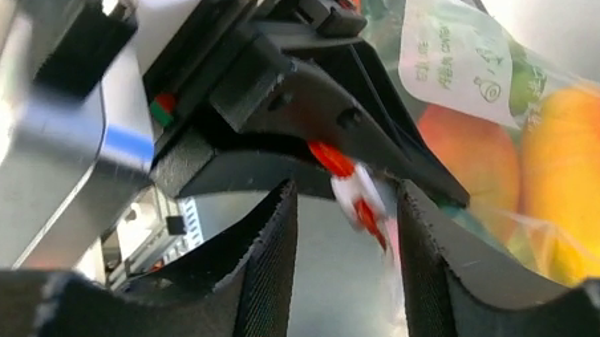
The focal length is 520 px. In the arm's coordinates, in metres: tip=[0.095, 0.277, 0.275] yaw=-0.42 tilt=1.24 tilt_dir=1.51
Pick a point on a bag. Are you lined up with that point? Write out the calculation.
Bag: pixel (542, 146)
Spot straight below the gripper: (514, 209)
Offset right in the image: about 0.007 m
Offset up in the image: about 0.027 m
Image right, in the arm's axes = (cos(yaw), sin(yaw)) = (cos(-0.42), sin(-0.42)) = (0.913, -0.408)
Image up, in the arm's axes = (-sin(yaw), cos(yaw)) = (0.408, 0.913)
Move = offset right * image right + offset up * image up = 0.007 * (0.913, -0.408) + 0.027 * (0.408, 0.913) = (0.017, 0.022) m
New position = tip + move = (0.095, 0.277) + (0.017, 0.022) = (0.112, 0.299) m
Length of the move = sqrt(0.017^2 + 0.022^2) = 0.028 m
Lined up (within 0.02 m)? 0.028 >= 0.02, so no
